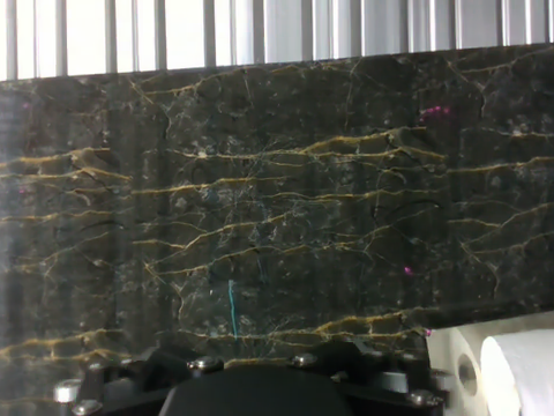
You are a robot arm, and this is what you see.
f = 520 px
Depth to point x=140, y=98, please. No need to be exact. Roughly 41cm.
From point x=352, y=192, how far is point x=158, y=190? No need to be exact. Roughly 16cm.
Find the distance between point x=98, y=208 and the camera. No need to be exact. Roughly 41cm.
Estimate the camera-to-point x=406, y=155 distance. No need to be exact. Roughly 42cm.
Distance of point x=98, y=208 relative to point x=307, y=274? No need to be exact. Roughly 18cm.
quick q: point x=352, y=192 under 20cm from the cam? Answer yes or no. No.
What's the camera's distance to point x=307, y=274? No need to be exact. Roughly 42cm.
